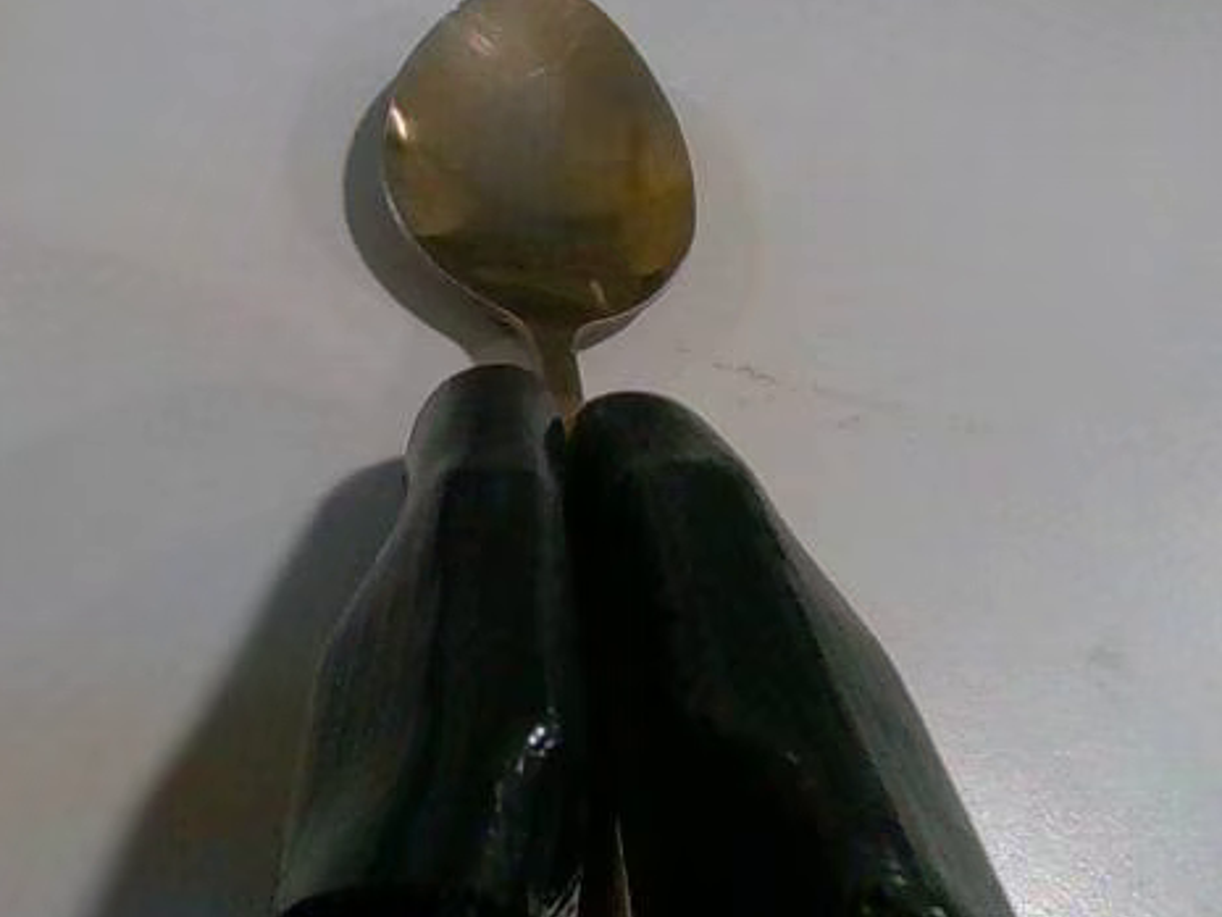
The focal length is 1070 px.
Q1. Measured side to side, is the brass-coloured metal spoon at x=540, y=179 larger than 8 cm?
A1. no

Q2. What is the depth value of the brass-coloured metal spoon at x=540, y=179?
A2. 12.3 cm

